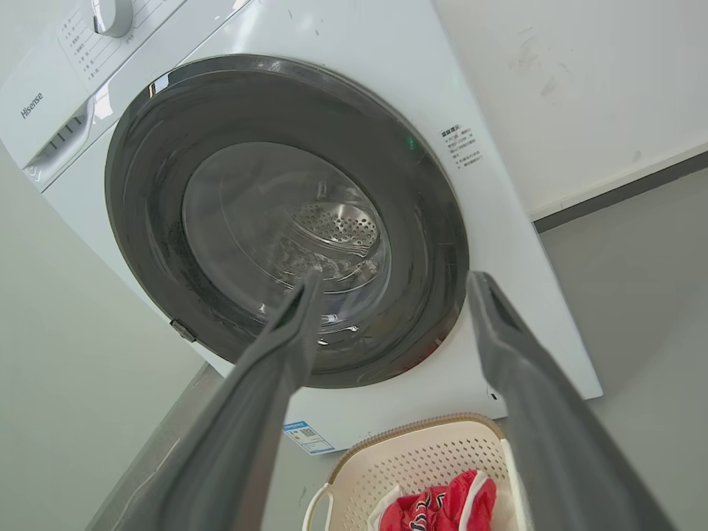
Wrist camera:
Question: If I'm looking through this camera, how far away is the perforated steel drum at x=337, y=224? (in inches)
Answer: 21.2 in

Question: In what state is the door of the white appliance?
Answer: Fully shut

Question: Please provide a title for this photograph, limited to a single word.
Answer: Laundry

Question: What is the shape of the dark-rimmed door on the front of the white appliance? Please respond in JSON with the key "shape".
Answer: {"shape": "circular"}

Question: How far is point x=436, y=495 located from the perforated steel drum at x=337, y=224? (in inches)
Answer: 17.9 in

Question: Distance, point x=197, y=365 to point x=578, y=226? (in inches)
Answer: 56.2 in

